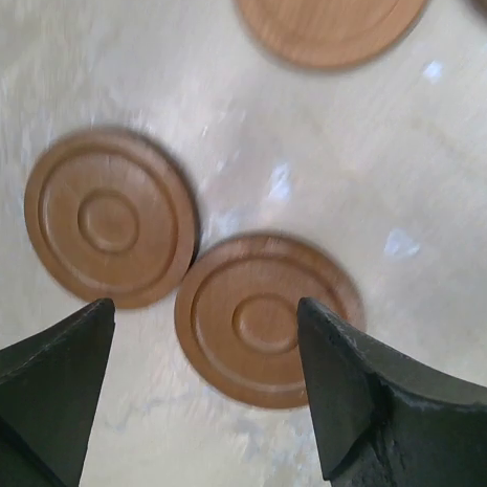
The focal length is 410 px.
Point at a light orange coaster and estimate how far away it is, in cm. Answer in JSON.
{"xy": [316, 25], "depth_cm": 18.6}
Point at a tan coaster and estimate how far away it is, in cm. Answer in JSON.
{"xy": [239, 295], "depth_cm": 23.3}
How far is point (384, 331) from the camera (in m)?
0.227
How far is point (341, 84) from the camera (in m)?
0.197
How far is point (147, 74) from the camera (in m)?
0.217
